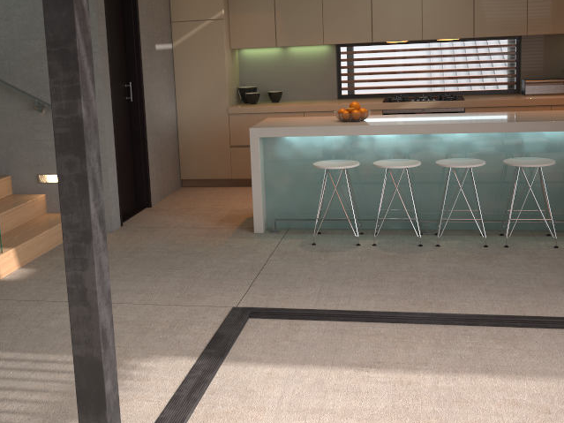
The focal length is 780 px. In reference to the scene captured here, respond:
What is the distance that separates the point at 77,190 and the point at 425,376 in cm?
199

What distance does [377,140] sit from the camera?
648 cm

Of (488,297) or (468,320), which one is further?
(488,297)

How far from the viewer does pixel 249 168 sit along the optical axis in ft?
28.4

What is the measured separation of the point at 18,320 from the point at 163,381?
4.55ft

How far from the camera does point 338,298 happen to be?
495cm

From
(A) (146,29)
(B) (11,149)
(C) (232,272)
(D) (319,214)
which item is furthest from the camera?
(A) (146,29)

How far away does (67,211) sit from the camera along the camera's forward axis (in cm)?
282

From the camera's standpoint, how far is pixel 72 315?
2.91 m

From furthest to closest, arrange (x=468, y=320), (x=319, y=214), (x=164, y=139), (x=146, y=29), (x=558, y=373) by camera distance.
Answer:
(x=164, y=139) > (x=146, y=29) > (x=319, y=214) > (x=468, y=320) > (x=558, y=373)

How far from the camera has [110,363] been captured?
3.01 m

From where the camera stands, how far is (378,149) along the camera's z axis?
21.3 ft

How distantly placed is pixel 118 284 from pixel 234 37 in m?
4.09

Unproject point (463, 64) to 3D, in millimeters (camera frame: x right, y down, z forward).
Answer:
(2033, -1644, 8775)

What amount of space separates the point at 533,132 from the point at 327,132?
5.33 ft

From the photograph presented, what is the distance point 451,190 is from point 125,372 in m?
3.46

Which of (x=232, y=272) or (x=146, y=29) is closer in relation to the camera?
(x=232, y=272)

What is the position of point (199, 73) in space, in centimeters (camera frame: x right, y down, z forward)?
(-91, -152, 852)

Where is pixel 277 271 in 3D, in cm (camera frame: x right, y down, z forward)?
(-3, 42, 556)

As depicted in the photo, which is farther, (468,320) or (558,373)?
(468,320)

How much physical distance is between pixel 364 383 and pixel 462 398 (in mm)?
461

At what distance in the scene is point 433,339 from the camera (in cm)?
432

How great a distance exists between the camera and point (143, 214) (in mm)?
7556
